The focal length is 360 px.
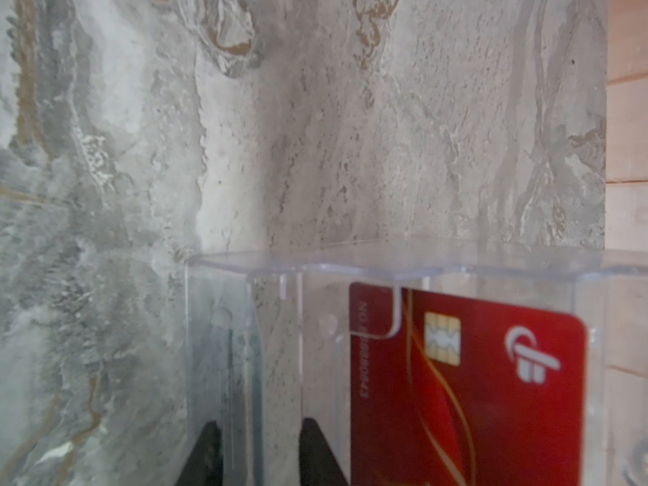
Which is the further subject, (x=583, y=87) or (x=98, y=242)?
(x=583, y=87)

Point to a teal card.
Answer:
(252, 393)

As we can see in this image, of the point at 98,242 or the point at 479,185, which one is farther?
the point at 479,185

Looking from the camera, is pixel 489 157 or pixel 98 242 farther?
pixel 489 157

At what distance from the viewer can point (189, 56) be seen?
10.1cm

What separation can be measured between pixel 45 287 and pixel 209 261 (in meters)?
0.044

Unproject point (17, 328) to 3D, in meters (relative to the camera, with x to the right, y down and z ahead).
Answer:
(-0.076, 0.020, 0.078)

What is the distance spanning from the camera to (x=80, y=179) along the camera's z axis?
0.085m

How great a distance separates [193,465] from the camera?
0.243ft

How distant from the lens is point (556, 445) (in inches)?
3.23

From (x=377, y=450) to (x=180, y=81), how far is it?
0.371 ft

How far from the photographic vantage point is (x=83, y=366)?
89 mm

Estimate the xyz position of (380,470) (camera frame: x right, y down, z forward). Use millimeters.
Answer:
(14, 58, 105)

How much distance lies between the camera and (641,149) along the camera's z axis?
317mm

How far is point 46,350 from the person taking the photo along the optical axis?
0.271ft

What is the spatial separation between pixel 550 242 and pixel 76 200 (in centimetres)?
25.9

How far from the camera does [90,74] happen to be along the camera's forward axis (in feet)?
0.280

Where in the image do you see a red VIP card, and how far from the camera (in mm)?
[468,421], 91 mm

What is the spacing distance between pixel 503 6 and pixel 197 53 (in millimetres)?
173
